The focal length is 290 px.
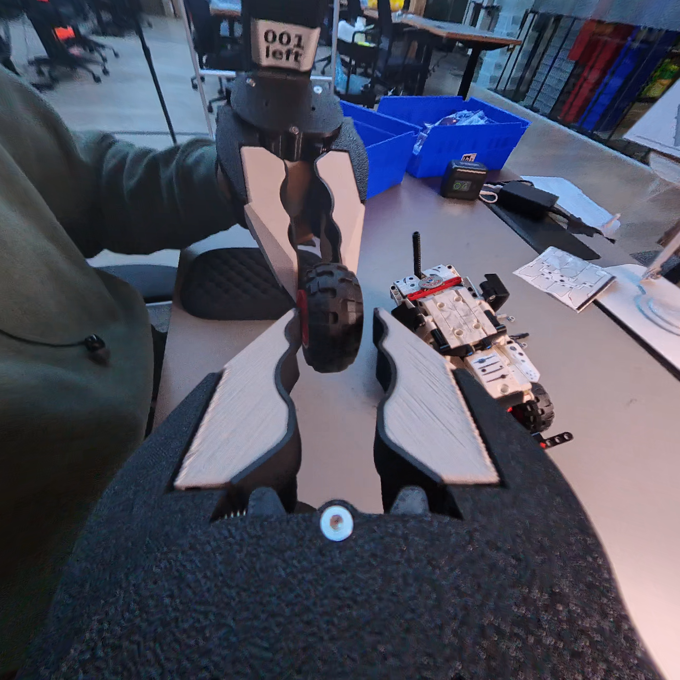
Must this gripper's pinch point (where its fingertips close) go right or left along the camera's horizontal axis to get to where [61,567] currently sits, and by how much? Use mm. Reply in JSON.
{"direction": "left", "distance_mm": 173}

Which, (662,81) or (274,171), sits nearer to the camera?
(274,171)

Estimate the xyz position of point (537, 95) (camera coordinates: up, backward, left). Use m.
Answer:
(3.542, -4.126, -2.861)

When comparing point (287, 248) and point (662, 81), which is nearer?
point (287, 248)

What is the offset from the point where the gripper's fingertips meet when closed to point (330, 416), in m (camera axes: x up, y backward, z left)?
(-0.089, -0.124, 0.009)

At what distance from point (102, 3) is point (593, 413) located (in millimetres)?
6295

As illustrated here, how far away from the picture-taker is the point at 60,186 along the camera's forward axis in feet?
0.88

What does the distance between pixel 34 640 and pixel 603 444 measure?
1.499ft

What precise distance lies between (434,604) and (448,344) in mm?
214

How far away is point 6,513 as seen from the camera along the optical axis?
0.16 m

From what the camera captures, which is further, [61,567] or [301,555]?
[61,567]

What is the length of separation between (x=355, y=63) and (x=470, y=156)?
2.23 metres

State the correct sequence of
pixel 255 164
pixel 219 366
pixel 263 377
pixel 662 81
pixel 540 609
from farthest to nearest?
pixel 662 81
pixel 219 366
pixel 255 164
pixel 263 377
pixel 540 609

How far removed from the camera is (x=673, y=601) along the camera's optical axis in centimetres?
21.1

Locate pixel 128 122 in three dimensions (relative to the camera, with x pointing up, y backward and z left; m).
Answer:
(1.913, -2.512, 1.863)

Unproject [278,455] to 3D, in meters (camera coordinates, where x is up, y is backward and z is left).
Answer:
(-0.027, -0.068, 0.015)

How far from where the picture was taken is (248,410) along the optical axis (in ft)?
0.26

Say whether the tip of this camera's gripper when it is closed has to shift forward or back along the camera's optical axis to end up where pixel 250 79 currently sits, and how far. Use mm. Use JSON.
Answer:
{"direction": "forward", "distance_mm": 32}

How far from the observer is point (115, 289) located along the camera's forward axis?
31.7 centimetres

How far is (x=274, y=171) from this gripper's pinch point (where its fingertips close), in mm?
99

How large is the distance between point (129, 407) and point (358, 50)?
2.76 meters

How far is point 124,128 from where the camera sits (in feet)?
8.00

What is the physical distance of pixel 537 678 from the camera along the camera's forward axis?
0.120 feet

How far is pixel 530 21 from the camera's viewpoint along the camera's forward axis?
4016mm

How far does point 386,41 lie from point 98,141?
12.005ft

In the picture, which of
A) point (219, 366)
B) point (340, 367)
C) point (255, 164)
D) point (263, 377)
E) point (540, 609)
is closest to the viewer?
point (540, 609)

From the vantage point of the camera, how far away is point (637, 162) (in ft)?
10.22
